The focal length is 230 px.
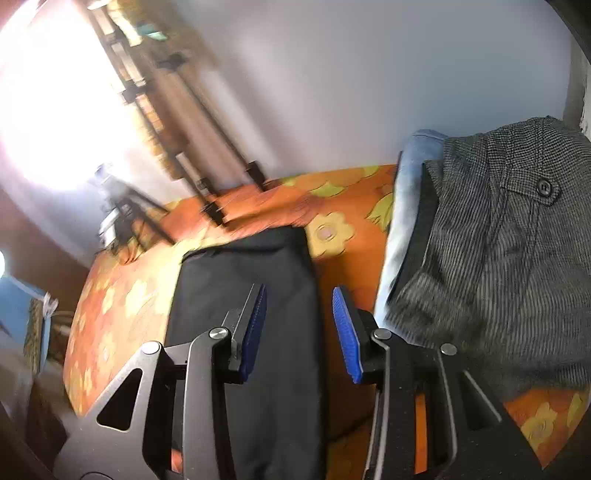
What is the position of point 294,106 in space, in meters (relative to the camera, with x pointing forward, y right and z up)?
(0.251, -0.002, 0.161)

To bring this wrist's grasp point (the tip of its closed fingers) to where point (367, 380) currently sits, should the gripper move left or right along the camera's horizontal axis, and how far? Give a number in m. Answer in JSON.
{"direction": "right", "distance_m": 0.023}

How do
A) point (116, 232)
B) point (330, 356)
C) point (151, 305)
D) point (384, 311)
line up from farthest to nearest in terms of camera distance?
point (116, 232) → point (151, 305) → point (330, 356) → point (384, 311)

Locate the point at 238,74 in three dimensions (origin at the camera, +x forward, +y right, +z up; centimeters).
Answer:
(22.0, -7.0, 19.6)

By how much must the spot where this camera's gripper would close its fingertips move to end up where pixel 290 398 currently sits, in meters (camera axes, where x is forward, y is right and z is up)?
(0.012, -0.006, -0.089)

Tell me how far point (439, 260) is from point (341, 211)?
0.537 feet

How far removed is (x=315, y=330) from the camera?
0.167m

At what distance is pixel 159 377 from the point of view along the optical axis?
52 millimetres

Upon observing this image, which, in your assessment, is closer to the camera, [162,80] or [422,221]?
[422,221]

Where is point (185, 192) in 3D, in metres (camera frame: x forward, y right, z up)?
(0.440, -0.237, 0.091)

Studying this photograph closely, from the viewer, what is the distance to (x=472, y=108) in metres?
0.180

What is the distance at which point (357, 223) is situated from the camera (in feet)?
0.870

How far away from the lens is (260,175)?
340 millimetres

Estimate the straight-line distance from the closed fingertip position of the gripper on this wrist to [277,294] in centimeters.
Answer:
6.7

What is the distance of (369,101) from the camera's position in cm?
22.5

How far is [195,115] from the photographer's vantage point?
0.914ft

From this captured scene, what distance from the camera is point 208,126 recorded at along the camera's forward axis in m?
0.294

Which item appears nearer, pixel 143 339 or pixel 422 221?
pixel 422 221

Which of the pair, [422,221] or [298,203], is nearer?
[422,221]

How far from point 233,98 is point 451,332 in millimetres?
328

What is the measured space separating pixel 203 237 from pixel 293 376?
274 millimetres

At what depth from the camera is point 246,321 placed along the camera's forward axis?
0.083 metres

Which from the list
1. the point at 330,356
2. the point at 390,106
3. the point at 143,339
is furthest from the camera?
the point at 143,339

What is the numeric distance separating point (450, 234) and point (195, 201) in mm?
439

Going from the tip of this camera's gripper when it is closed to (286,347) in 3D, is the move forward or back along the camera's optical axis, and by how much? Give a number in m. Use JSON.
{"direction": "forward", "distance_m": 0.037}

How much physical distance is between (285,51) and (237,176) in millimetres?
232

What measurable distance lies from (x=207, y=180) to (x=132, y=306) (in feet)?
0.916
